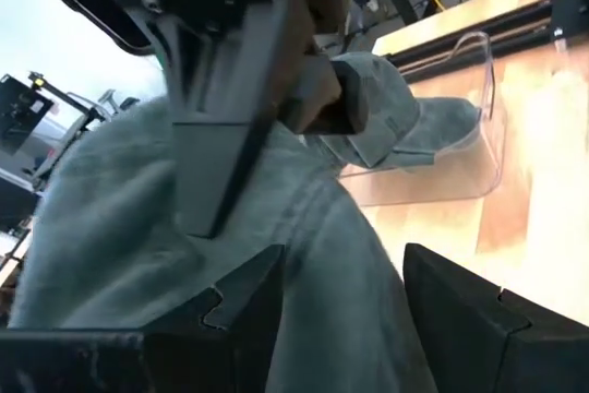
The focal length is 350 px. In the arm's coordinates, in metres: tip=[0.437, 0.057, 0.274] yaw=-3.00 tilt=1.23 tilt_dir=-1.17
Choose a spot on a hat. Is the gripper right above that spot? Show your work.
Hat: at (323, 251)
Spot straight below the gripper: (347, 261)
Offset right in the picture ≈ -0.004 m
Offset up in the picture ≈ 0.001 m
Picture right, in the arm's axes = (cos(yaw), sin(yaw)) = (cos(-3.00), sin(-3.00)) = (-0.990, -0.141)
Picture up, in the arm's axes = (-sin(yaw), cos(yaw)) = (0.141, -0.990)
Move = offset right × picture right + offset up × picture up = -0.004 × (-0.990, -0.141) + 0.001 × (0.141, -0.990) = (0.004, 0.000) m
New position = tip + move = (0.437, 0.057) + (0.004, 0.000) = (0.441, 0.057) m
Distance to move = √(0.004² + 0.000²) = 0.004 m
Lined up (within 0.02 m)? 0.004 < 0.02, so yes
